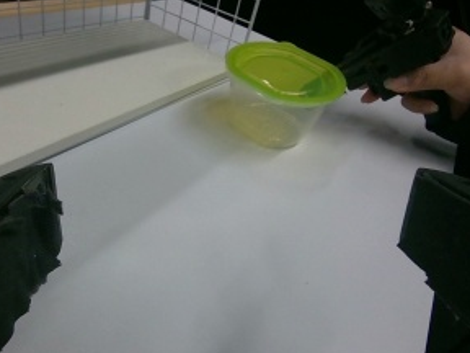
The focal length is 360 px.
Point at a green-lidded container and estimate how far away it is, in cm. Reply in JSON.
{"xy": [284, 80], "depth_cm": 34.7}
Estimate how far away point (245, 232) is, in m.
0.23
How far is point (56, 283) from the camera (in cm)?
17.8
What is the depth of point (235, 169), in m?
0.28
